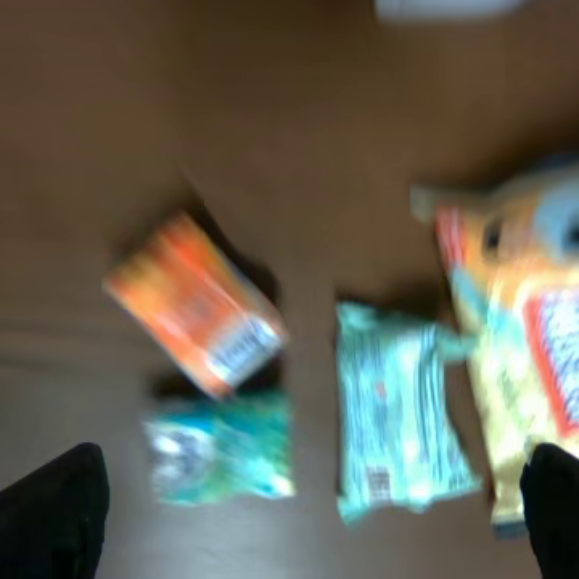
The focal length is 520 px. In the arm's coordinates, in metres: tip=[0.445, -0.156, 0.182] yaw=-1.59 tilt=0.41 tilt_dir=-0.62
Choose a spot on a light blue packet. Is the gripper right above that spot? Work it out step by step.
Light blue packet: at (406, 464)
Where the gripper would land: (227, 321)
Error right in the picture ≈ 0.094 m
Error up in the picture ≈ -0.081 m
Picture right, in the arm's axes = (cos(yaw), sin(yaw)) = (cos(-1.59), sin(-1.59)) = (-0.019, -1.000)
Picture up, in the arm's axes = (-sin(yaw), cos(yaw)) = (1.000, -0.019)
Move = error right · picture right + error up · picture up = 0.094 · (-0.019, -1.000) + (-0.081) · (1.000, -0.019) = (-0.083, -0.092) m
Target = tip + move = (0.445, -0.156) + (-0.083, -0.092) = (0.362, -0.248) m
Distance to move = √((-0.083)² + (-0.092)²) = 0.124 m
Lined up (within 0.02 m)? 0.124 ≥ 0.02, so no
